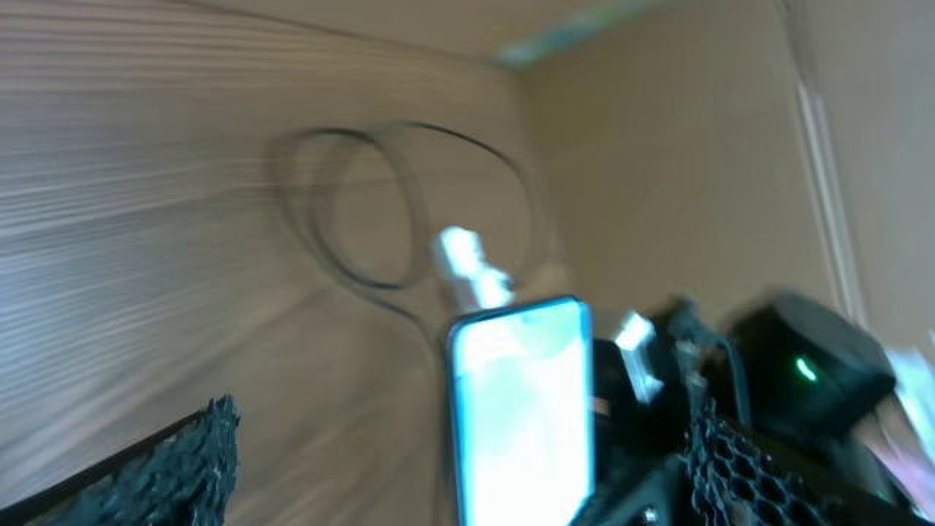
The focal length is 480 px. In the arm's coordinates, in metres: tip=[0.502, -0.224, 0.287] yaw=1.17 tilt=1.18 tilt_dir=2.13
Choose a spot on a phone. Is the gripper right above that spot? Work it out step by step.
Phone: at (520, 496)
Where the gripper would land: (11, 446)
Error right in the picture: about 0.089 m
Error up in the picture: about -0.017 m
Picture right, in the arm's axes = (cos(yaw), sin(yaw)) = (cos(1.17), sin(1.17)) = (0.390, 0.921)
Picture up, in the arm's axes = (-sin(yaw), cos(yaw)) = (-0.921, 0.390)
Move = error right * picture right + error up * picture up = 0.089 * (0.390, 0.921) + (-0.017) * (-0.921, 0.390) = (0.050, 0.075) m
New position = tip + move = (0.502, -0.224) + (0.050, 0.075) = (0.552, -0.149) m
Length of the move = sqrt(0.050^2 + 0.075^2) = 0.090 m
Lined up (within 0.02 m)? 0.090 >= 0.02, so no
